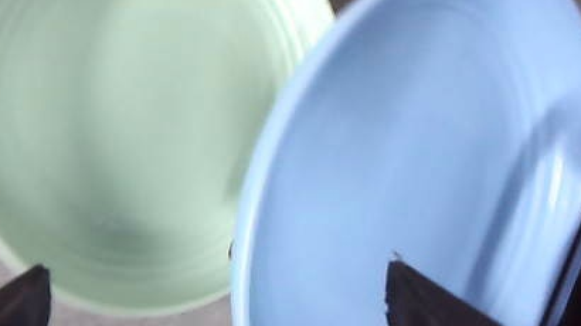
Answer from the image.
> How far should you strafe to line up with the blue plate @ (431, 203)?
right by 8.9 centimeters
> Measured only along the gripper's pointing direction, how far away from the fingertips is the blue plate @ (431, 203)?
13.2 centimeters
